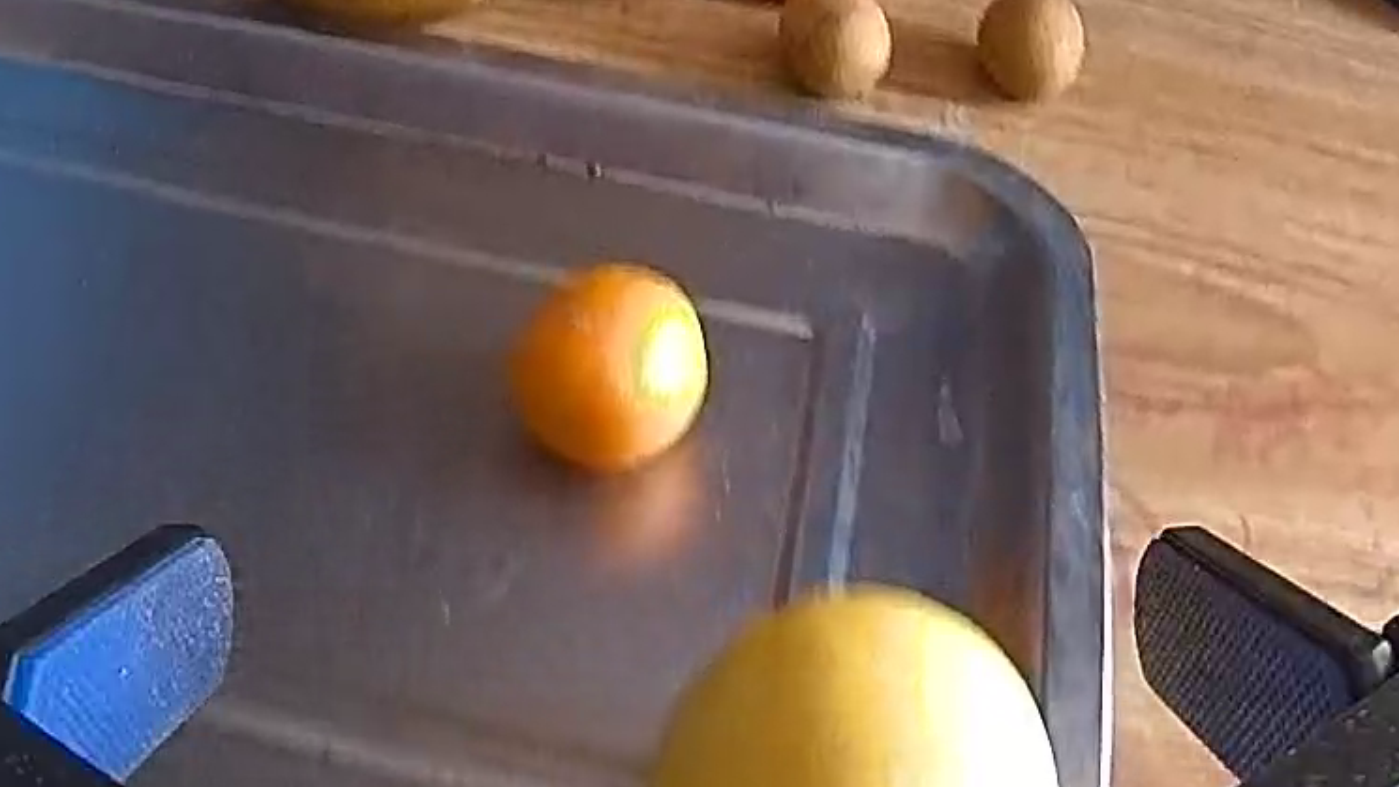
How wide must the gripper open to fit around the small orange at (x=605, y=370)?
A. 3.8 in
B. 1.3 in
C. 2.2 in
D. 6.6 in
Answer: B
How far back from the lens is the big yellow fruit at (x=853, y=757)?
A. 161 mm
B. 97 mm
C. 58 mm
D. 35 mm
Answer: A
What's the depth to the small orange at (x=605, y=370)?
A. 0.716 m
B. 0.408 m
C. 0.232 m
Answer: C
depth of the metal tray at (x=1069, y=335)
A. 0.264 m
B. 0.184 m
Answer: A
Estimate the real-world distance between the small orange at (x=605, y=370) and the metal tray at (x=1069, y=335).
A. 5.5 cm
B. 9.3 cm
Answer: B
